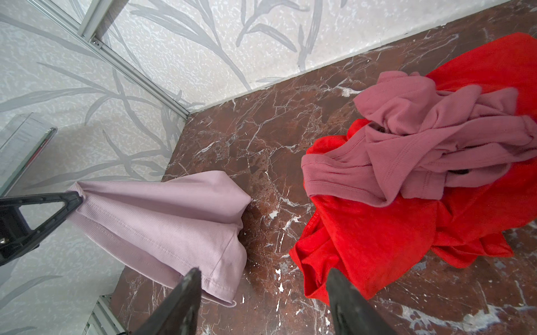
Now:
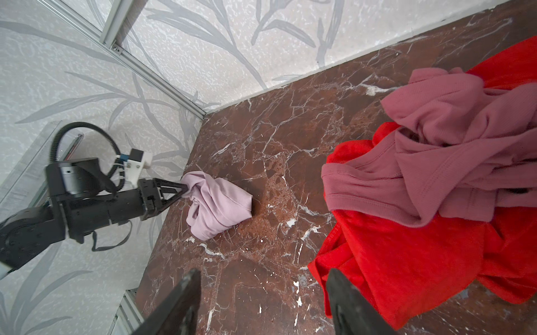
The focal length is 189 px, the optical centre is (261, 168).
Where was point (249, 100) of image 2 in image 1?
[233, 100]
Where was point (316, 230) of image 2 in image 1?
[297, 220]
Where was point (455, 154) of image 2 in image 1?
[412, 142]
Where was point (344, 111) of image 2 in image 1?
[323, 111]
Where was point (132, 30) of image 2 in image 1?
[114, 25]
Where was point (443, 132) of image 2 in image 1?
[403, 123]
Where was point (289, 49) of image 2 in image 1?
[272, 53]
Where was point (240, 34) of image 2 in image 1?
[225, 35]
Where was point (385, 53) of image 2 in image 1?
[358, 59]
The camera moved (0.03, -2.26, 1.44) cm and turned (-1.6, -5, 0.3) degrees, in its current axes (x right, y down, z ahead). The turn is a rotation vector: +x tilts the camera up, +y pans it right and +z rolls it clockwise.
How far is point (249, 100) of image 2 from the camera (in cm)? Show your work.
Match in image 1: (233, 100)
Lens distortion: small
With the camera's turn undone = (233, 100) rotated by (1.6, 5, -0.3) degrees = (249, 95)
Disparity in y = 95 - 100 = -5 px, too small to triangulate
Depth by eye ~ 66.1 cm
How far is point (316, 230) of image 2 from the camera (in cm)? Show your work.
Match in image 1: (297, 220)
Lens distortion: small
With the camera's turn undone = (297, 220) rotated by (1.6, 5, -0.3) degrees = (314, 215)
Disparity in y = 215 - 230 = -15 px
Pixels from centre = 215 - 168 = 47 px
Depth = (focal length * move down - pixels from centre * move ahead) / disparity = (189 * (-2.26) - 47 * 1.44) / (-15) = (-427.14 - 67.68) / (-15) = -494.82 / (-15) = 33.0 cm
